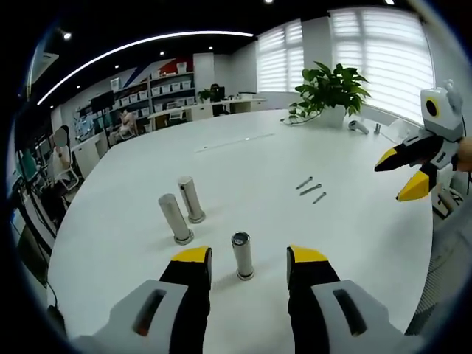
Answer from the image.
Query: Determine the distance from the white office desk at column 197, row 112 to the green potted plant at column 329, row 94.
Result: Around 99.8 inches.
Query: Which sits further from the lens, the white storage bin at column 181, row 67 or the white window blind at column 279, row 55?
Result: The white storage bin is the farther one.
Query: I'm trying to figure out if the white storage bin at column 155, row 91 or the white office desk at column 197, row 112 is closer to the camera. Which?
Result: Pretty sure it's the white office desk.
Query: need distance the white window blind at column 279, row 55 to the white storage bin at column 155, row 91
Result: That's roughly 147.6 inches.
